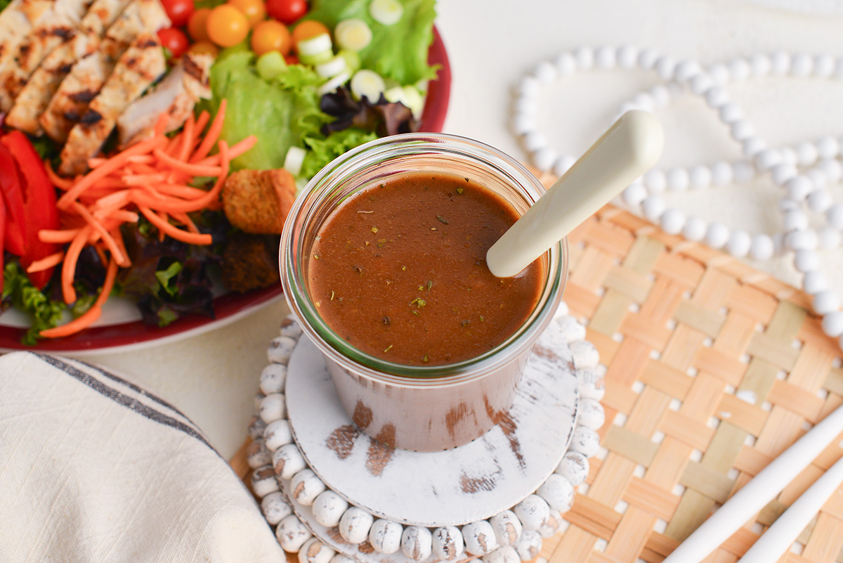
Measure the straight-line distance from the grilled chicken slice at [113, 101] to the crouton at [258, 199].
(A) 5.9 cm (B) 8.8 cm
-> (B) 8.8 cm
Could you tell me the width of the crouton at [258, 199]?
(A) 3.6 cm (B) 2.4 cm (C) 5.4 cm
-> (B) 2.4 cm
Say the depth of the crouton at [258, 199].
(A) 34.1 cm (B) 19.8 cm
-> (A) 34.1 cm
